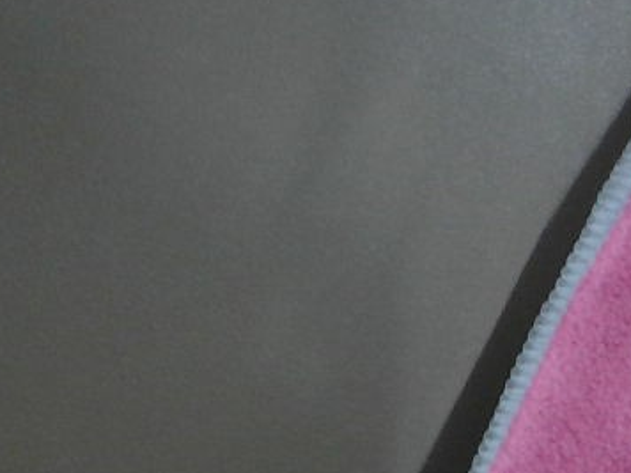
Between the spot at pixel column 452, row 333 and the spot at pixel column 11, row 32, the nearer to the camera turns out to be the spot at pixel column 11, row 32.
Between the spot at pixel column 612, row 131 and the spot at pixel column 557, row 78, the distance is 1.9 cm.
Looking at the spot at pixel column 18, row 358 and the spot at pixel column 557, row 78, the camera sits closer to the spot at pixel column 18, row 358.
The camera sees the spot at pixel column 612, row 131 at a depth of 18.5 cm.
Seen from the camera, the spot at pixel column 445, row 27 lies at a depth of 17.0 cm.
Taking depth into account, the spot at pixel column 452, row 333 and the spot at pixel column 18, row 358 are 8.4 cm apart.
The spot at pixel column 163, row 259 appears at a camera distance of 15.4 cm.
